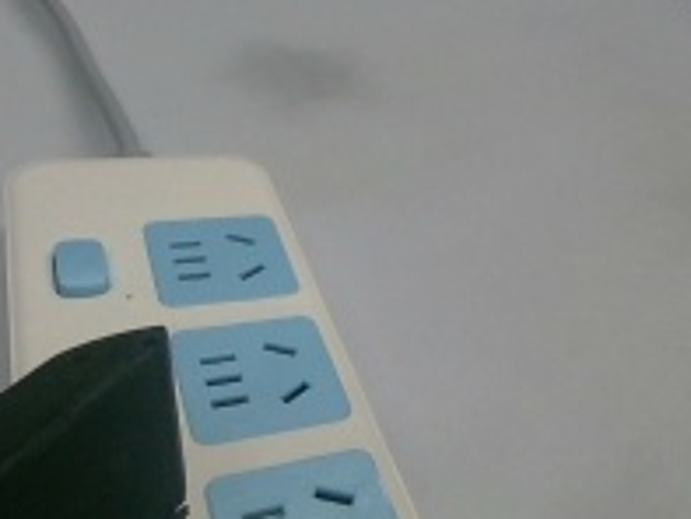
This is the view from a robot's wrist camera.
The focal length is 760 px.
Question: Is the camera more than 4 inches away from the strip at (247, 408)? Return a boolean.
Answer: True

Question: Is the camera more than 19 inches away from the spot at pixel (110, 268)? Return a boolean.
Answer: False

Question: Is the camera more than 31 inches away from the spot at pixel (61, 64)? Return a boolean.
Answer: False

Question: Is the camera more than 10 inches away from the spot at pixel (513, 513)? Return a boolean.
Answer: False

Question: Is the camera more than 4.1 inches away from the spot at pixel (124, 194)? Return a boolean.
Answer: True

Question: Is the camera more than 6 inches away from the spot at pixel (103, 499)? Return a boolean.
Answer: False

